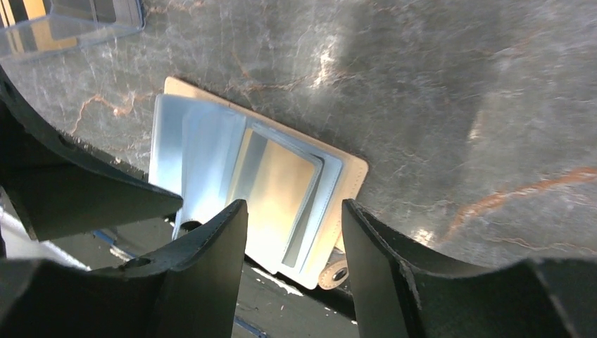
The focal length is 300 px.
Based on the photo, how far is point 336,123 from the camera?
0.184 meters

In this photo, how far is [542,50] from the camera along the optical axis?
135mm

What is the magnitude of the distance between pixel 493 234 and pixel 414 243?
0.102m

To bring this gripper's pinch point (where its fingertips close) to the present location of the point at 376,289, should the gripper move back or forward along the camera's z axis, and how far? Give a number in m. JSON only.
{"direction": "back", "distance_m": 0.063}

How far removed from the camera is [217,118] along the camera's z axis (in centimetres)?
21.0

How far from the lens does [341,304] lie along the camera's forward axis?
22.0 cm

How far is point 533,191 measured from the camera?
0.150m

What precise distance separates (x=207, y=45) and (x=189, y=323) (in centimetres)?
18.7

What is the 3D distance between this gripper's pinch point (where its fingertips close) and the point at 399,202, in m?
0.069

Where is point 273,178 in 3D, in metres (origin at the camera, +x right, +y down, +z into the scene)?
(-0.016, 0.006, 0.205)

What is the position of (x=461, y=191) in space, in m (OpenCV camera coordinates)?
(0.089, 0.012, 0.164)

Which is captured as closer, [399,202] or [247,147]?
[399,202]

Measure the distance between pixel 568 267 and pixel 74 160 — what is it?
162 mm

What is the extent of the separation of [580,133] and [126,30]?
11.40 inches

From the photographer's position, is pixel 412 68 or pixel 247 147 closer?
pixel 412 68

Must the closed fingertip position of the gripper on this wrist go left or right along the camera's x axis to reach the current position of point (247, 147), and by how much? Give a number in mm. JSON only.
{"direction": "left", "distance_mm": 32}

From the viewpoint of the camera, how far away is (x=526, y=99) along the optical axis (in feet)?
0.467

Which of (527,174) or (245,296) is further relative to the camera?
(245,296)

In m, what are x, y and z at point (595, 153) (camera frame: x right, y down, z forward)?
(0.135, -0.008, 0.137)

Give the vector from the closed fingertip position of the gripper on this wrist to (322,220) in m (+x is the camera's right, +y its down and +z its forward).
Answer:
(0.018, 0.016, 0.051)

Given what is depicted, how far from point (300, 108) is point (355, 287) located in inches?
4.49

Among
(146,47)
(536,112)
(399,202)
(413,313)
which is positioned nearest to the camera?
(413,313)

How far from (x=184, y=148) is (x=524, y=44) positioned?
0.212 meters

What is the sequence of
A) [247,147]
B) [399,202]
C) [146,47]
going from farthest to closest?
[146,47] > [247,147] > [399,202]

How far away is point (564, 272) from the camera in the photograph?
3.3 cm

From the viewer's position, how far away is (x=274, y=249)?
0.718 feet

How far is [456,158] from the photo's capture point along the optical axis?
16.1cm
